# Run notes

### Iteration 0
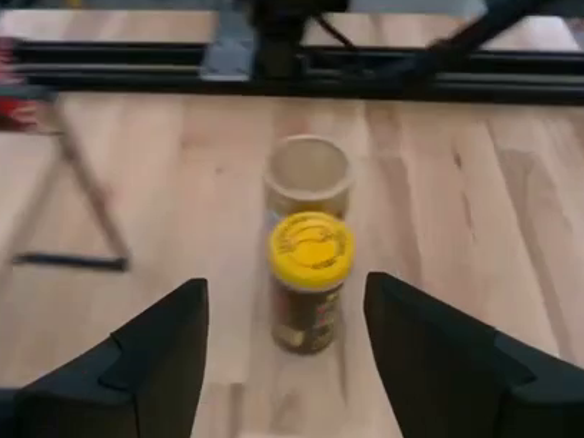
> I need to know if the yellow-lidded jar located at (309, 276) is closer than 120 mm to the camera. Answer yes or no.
No
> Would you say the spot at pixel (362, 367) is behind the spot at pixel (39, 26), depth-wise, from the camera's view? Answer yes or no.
No

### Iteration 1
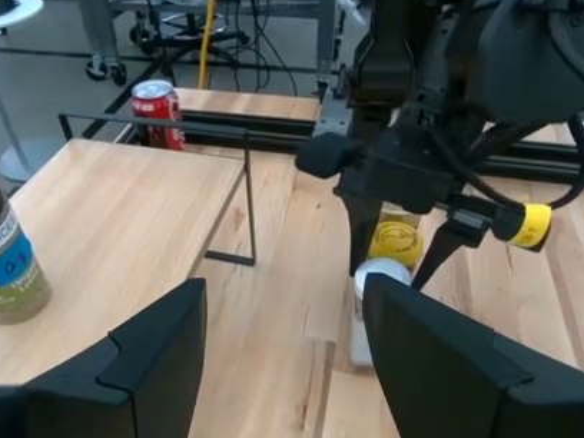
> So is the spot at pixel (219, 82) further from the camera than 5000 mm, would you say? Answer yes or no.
No
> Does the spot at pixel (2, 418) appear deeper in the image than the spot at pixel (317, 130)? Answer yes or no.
No
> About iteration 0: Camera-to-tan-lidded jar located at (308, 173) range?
300 mm
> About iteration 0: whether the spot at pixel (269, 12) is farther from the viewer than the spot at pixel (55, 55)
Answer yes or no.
No

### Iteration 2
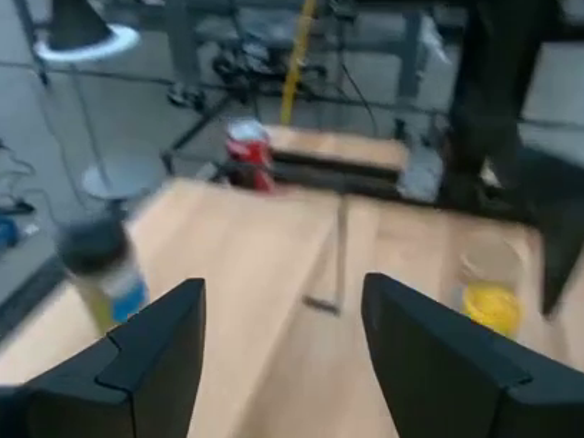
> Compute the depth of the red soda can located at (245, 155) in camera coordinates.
650 mm
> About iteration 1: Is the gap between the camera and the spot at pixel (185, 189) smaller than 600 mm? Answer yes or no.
Yes

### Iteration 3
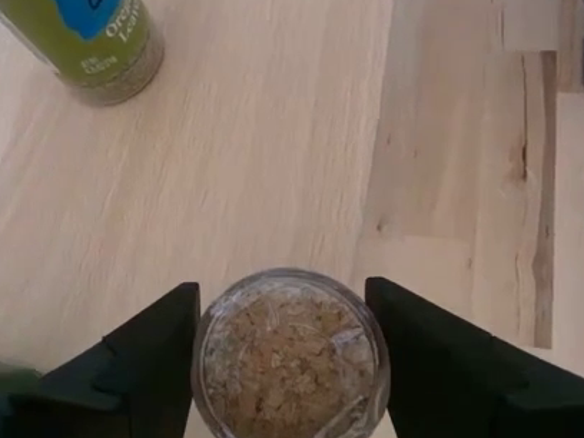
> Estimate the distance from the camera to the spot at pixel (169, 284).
160 mm
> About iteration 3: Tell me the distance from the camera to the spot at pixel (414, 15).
348 mm
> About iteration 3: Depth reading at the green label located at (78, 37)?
145 mm
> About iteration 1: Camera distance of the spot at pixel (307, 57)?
2736 mm
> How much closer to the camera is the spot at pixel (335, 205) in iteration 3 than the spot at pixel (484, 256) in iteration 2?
306 mm
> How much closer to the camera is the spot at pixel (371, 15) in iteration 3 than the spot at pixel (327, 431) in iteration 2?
258 mm
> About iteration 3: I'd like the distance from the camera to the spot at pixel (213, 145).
173 mm
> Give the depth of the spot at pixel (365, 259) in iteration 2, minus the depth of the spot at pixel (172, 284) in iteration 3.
464 mm
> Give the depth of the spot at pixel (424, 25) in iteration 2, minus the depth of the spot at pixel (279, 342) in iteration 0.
1841 mm
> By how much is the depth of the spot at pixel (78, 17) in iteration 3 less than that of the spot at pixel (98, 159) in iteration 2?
1958 mm
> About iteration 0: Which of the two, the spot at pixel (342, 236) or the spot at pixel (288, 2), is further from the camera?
The spot at pixel (288, 2)
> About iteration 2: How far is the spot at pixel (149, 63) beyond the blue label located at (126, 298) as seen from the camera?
3071 mm
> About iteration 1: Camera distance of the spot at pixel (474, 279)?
538 mm
